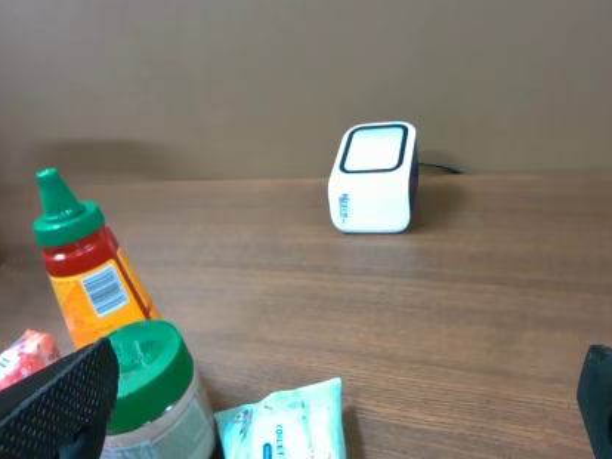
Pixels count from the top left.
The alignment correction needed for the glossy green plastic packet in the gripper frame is 3.5 centimeters to the left and 16.2 centimeters down.
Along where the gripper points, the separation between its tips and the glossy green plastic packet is 11.8 centimeters.
